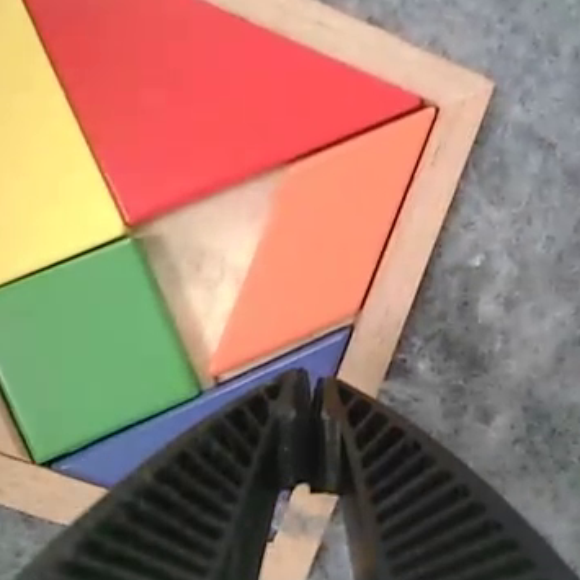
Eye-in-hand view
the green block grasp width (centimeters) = 3.5
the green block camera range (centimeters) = 15.0
